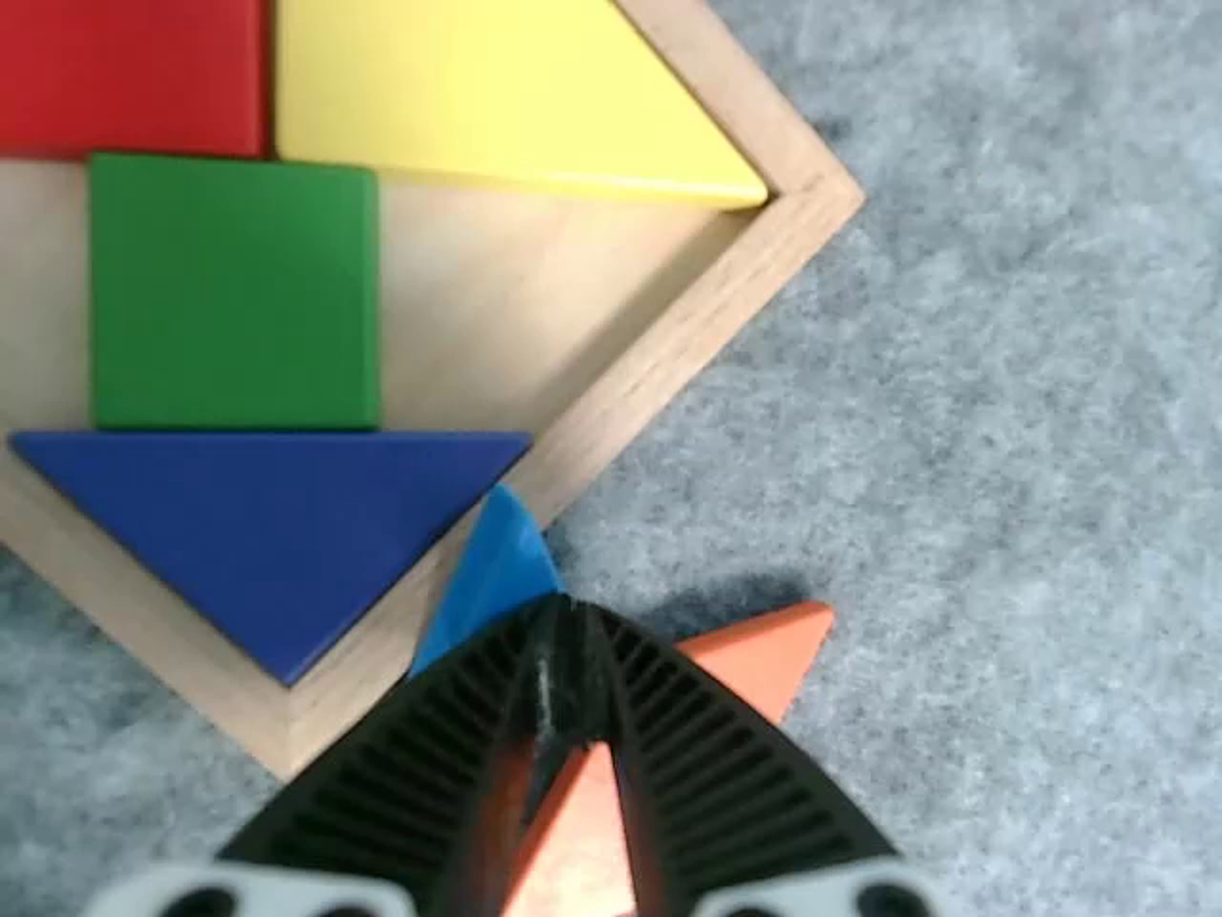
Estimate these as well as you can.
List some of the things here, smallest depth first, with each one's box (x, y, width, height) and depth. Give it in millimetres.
- red block: [0, 0, 265, 159], 108 mm
- green square block: [90, 155, 290, 273], 113 mm
- yellow block: [277, 0, 491, 208], 123 mm
- orange block: [504, 602, 328, 315], 125 mm
- wooden puzzle tray: [0, 0, 861, 776], 131 mm

